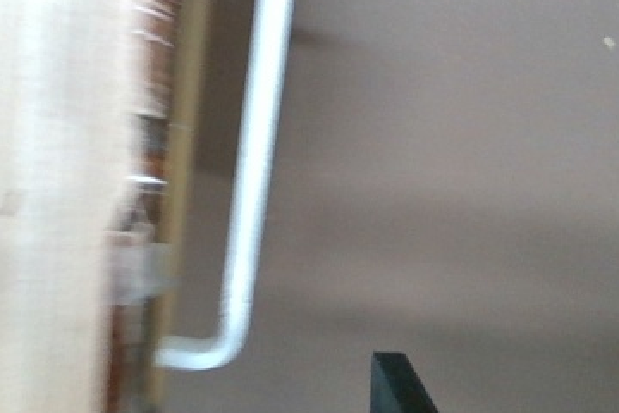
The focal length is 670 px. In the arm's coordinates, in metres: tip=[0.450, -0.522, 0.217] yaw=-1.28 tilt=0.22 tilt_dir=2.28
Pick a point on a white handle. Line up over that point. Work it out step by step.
White handle: pixel (184, 355)
Spot straight below the gripper: (240, 241)
Error right in the picture ≈ -0.022 m
Error up in the picture ≈ -0.046 m
Picture right, in the arm's axes = (cos(yaw), sin(yaw)) = (cos(-1.28), sin(-1.28)) = (0.287, -0.958)
Picture up, in the arm's axes = (-sin(yaw), cos(yaw)) = (0.958, 0.287)
Move = error right · picture right + error up · picture up = -0.022 · (0.287, -0.958) + (-0.046) · (0.958, 0.287) = (-0.050, 0.008) m
New position = tip + move = (0.450, -0.522) + (-0.050, 0.008) = (0.400, -0.514) m
Distance to move = √((-0.050)² + 0.008²) = 0.051 m
Lined up before the move (within 0.02 m)? 0.051 ≥ 0.02, so no
